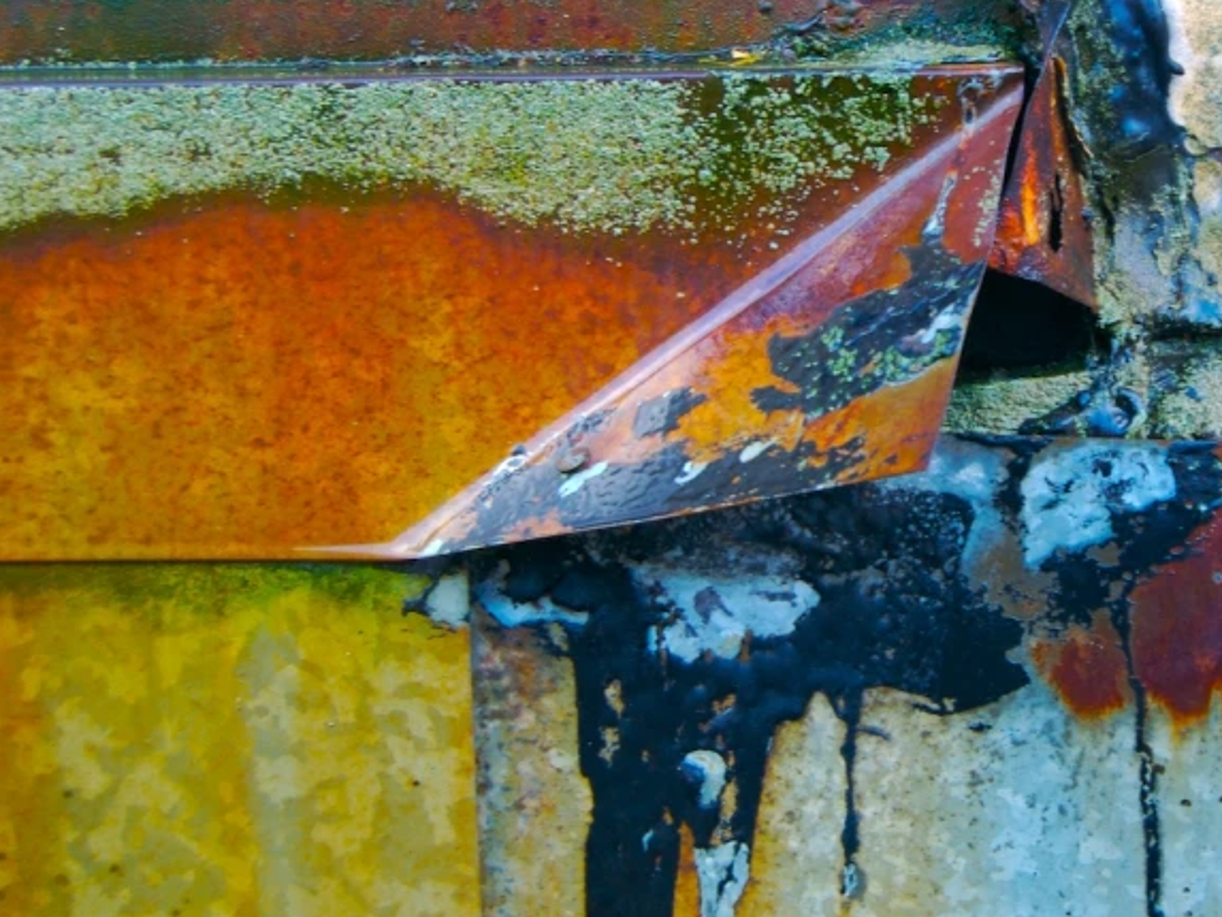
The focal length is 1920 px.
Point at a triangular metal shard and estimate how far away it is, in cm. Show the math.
Location: (773, 367)
Edges: (331, 553), (1016, 111)
Apparent size = √((1016 − 331)² + (553 − 111)²) = 815 px
Physical size ≈ 22.0 cm
Depth = focal length × physical size ÷ apparent size = 1920 × 22.0 ÷ 815 = 51.8 cm
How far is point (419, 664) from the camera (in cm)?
54.6
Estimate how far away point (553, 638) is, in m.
0.571
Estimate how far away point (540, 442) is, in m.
0.515
